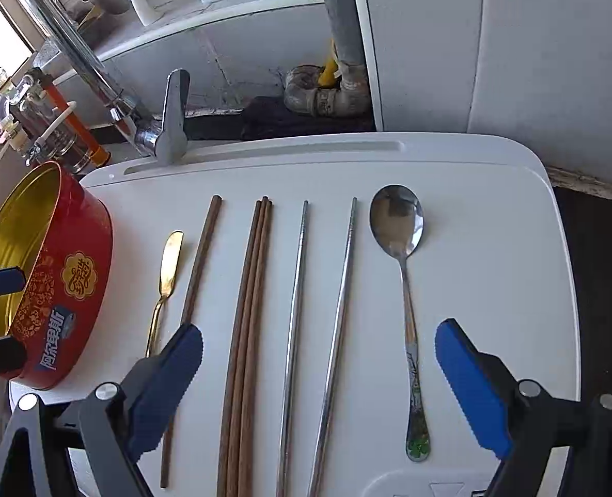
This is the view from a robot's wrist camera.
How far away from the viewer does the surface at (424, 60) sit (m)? 0.212 m
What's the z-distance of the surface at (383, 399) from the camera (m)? 0.172 m
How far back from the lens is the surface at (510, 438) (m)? 0.054 m
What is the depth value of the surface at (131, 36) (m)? 0.347 m
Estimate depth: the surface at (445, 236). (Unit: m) 0.208 m
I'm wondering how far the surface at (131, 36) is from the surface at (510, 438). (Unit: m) 0.567 m
